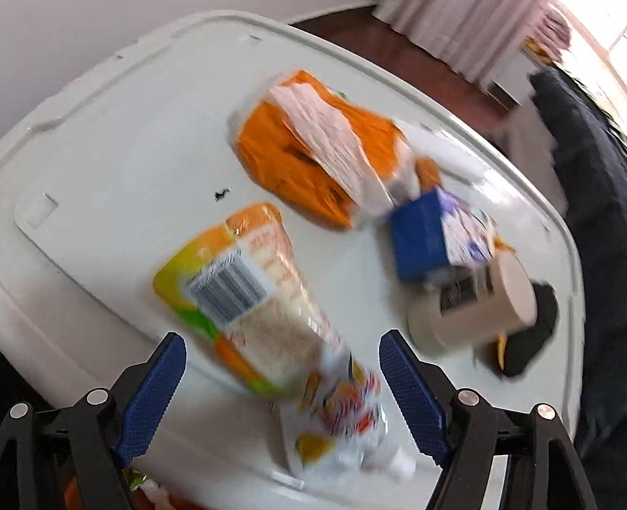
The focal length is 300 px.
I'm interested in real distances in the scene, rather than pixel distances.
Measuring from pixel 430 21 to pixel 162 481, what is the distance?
2.016m

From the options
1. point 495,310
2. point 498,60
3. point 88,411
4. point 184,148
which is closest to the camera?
point 88,411

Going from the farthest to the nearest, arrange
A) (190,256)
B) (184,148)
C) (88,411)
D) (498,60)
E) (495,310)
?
(498,60)
(184,148)
(495,310)
(190,256)
(88,411)

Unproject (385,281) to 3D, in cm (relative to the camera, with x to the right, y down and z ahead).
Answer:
(5.0, 1.8, 20.6)

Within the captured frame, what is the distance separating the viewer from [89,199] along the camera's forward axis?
15.7 centimetres

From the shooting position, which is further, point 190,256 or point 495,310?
point 495,310

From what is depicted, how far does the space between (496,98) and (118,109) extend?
2.131 m

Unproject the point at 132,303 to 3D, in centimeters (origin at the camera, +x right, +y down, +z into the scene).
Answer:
(-9.8, 2.6, 14.3)

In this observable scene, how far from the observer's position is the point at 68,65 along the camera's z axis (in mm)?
323

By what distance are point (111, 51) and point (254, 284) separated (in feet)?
2.007

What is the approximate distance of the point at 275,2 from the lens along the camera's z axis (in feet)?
2.377

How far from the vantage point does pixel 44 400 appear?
10.2cm

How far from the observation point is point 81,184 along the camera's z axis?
158 millimetres

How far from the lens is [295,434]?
4.94 inches

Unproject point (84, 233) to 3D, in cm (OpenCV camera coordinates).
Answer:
(-13.9, -1.4, 14.7)

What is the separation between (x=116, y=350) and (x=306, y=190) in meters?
0.151

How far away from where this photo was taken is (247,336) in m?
0.118

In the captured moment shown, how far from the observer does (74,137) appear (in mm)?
169

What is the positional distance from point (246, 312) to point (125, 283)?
0.085 m

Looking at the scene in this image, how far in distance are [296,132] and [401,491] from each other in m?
0.241

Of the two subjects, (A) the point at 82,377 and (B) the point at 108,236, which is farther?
(B) the point at 108,236

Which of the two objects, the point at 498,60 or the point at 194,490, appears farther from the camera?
the point at 498,60

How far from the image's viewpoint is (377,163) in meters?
0.182
